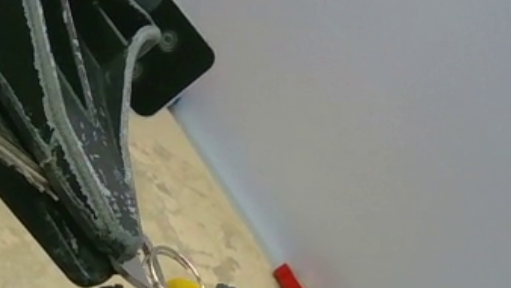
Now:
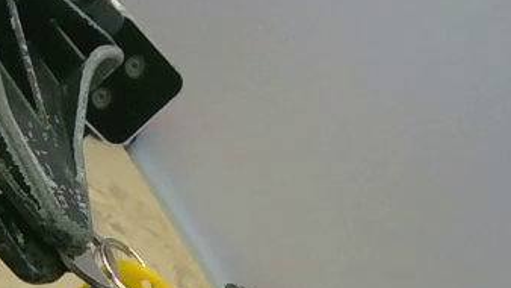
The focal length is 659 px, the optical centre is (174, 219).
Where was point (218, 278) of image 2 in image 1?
[265, 237]
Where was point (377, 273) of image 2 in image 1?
[433, 229]
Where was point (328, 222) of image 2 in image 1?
[381, 177]
